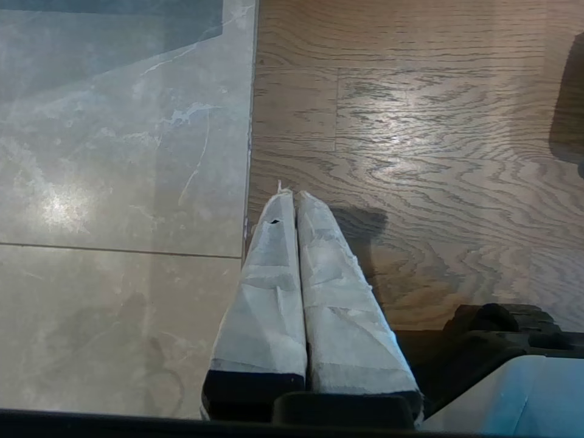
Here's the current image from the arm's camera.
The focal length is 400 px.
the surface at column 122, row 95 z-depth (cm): 59.0
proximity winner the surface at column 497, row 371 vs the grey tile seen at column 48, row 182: surface at column 497, row 371
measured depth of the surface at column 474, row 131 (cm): 62.1
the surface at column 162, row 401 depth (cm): 59.3
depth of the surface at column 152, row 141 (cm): 59.2
